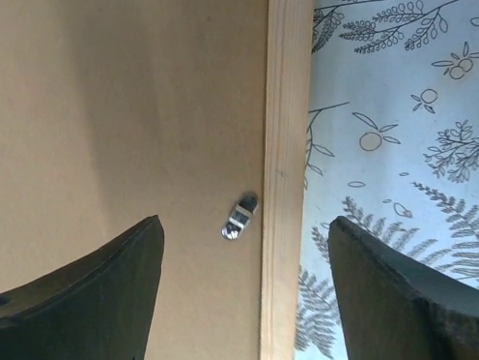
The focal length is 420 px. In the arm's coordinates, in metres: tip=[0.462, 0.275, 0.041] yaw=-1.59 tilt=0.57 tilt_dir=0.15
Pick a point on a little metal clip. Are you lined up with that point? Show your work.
Little metal clip: at (239, 215)
Spot straight below the gripper: (253, 197)
Offset right in the picture ≈ -0.006 m
Offset up in the picture ≈ -0.008 m
Picture right, in the arm's axes = (cos(yaw), sin(yaw)) = (cos(-1.59), sin(-1.59)) = (-0.019, -1.000)
Picture up, in the arm's axes = (-sin(yaw), cos(yaw)) = (1.000, -0.019)
Move = offset right × picture right + offset up × picture up = -0.006 × (-0.019, -1.000) + (-0.008) × (1.000, -0.019) = (-0.008, 0.006) m
Goal = tip + move = (0.462, 0.275) + (-0.008, 0.006) = (0.454, 0.281) m
Distance to move = √((-0.008)² + 0.006²) = 0.010 m
Lined up (within 0.02 m)? 0.010 < 0.02, so yes
